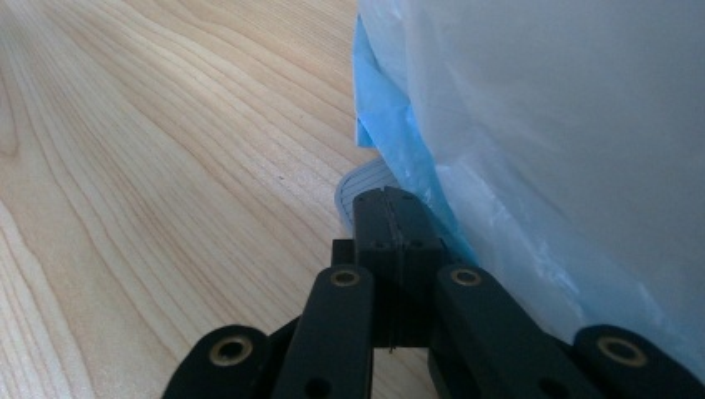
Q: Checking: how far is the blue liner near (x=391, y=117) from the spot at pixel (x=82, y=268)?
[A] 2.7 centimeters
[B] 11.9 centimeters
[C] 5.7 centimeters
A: [B]
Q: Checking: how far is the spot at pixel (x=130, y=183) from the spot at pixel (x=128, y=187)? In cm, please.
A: 0.2 centimeters
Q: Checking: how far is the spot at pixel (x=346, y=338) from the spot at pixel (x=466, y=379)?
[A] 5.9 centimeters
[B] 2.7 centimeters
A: [B]
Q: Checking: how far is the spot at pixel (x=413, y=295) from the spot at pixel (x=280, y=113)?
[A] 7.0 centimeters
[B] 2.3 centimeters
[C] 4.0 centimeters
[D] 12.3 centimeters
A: [D]
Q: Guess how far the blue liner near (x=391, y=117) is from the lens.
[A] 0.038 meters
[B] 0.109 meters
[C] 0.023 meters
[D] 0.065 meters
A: [B]
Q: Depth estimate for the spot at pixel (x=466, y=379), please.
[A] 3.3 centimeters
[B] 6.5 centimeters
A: [B]
